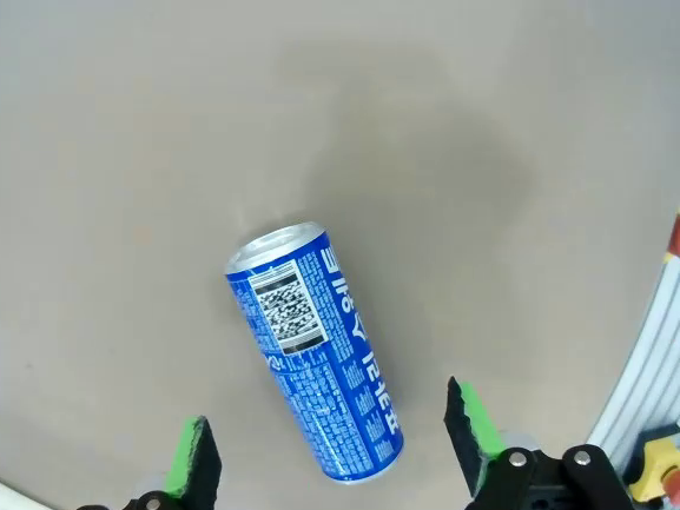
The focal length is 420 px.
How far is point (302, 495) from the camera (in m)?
0.291
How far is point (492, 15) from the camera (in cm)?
17.7
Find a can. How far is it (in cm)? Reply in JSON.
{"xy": [285, 277], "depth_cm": 18.8}
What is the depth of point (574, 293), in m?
0.224
